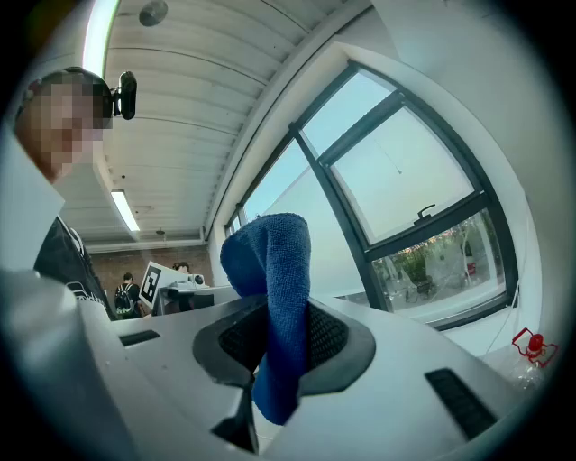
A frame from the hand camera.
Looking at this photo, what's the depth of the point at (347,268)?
about 112.1 centimetres
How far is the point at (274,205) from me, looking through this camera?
about 184.0 centimetres
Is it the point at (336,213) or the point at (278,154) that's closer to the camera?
the point at (336,213)
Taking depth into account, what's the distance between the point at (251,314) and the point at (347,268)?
about 121.5 centimetres
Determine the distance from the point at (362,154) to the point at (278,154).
about 115.3 centimetres
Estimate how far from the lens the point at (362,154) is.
about 99.2 centimetres
